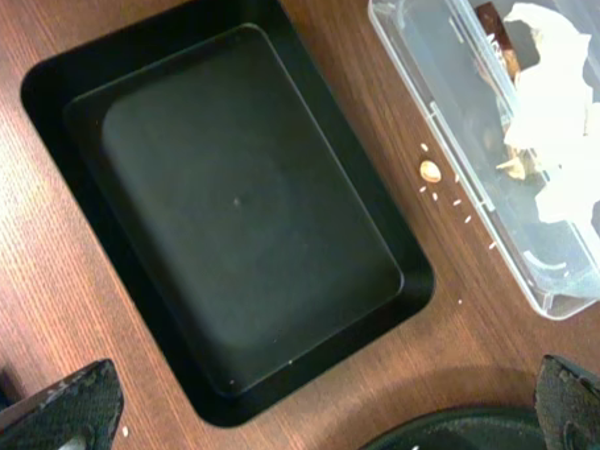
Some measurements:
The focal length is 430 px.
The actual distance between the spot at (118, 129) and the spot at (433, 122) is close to 9.9in.
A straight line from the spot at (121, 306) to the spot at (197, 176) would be 4.3in long.
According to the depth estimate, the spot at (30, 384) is 12.0in from the camera.
